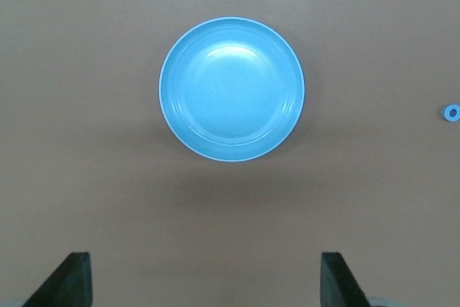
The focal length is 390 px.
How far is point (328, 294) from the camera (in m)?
0.139
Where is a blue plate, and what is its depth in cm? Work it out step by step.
Location: (232, 83)
Endpoints: (180, 38), (282, 140)
Size in pixels = sqrt((282 - 180)^2 + (140 - 38)^2) = 144 px
Physical size ≈ 19.7 cm
Depth = focal length * physical size / size in pixels = 390 * 19.7 / 144 = 53.4 cm
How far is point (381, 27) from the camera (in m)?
0.537
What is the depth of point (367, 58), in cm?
54.4
